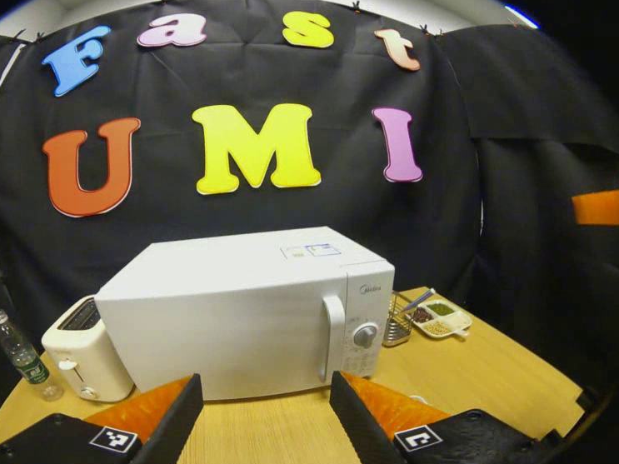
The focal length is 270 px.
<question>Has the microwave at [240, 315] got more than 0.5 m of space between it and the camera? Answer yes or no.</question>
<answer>no</answer>
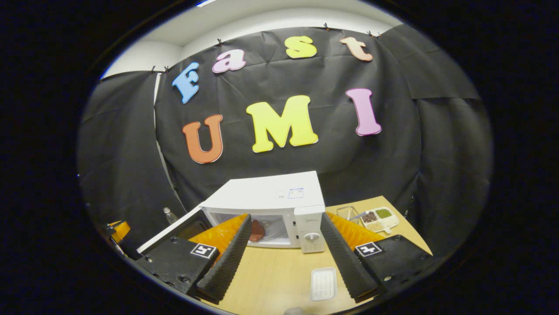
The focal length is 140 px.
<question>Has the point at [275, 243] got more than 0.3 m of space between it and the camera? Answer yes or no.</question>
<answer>yes</answer>
